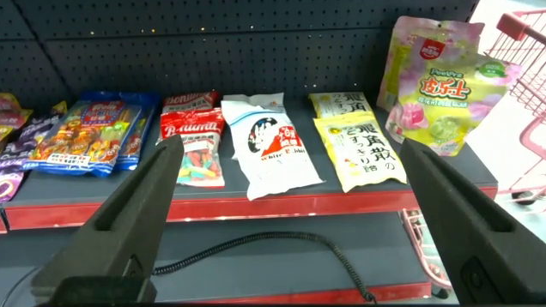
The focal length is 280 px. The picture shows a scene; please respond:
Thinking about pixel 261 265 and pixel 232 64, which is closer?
pixel 232 64

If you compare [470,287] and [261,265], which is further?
[261,265]

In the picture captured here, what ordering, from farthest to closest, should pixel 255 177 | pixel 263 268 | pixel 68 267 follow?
pixel 263 268, pixel 255 177, pixel 68 267

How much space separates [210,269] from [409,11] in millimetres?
743

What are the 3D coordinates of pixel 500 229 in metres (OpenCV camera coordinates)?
(0.067, 0.022, 0.083)

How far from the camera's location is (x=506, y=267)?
2.77 inches

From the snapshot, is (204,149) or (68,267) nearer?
(68,267)

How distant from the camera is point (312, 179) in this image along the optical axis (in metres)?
0.467

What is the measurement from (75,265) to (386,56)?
64.1 cm

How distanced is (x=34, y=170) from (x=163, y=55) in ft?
1.022

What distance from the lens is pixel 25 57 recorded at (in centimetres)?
55.8

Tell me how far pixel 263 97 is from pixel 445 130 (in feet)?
1.166

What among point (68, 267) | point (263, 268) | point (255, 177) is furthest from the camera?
point (263, 268)

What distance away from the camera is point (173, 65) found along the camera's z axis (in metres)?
0.583

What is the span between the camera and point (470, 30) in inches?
20.78

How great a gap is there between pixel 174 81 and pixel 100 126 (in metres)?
0.173

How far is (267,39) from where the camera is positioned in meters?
0.556

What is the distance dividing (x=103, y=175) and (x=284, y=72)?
1.303 ft

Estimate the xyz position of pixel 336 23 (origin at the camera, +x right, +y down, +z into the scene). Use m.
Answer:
(0.120, -0.247, 0.541)

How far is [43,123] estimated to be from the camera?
595mm

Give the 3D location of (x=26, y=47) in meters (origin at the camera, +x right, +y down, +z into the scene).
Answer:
(-0.473, -0.204, 0.546)

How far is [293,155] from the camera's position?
1.543 ft

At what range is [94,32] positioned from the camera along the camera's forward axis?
0.530 m
